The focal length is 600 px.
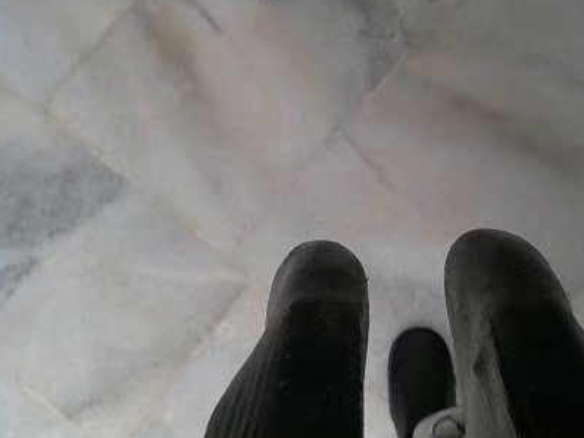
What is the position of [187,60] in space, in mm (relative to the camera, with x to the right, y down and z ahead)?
(-116, -178, 701)

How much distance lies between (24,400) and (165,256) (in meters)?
0.221

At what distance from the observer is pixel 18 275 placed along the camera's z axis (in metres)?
0.705

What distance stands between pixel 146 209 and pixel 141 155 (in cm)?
6.2

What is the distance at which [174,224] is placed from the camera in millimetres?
685

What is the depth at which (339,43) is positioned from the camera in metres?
0.677

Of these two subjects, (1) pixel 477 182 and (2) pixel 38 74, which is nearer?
(1) pixel 477 182

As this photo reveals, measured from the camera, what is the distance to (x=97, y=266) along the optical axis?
693 mm

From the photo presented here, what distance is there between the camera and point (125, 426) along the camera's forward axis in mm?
670

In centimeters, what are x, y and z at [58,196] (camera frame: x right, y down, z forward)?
(-25.9, -2.5, 70.7)

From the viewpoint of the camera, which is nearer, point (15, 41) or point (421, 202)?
point (421, 202)

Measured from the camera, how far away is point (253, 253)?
26.31 inches

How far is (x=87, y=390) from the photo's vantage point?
2.233ft

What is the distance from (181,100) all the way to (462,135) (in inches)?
12.46

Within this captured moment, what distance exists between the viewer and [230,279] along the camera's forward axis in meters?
0.669

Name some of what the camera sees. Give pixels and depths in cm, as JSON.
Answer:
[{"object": "pale marble floor", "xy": [83, 182], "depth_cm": 70.5}]

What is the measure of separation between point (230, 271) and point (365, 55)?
0.283 m
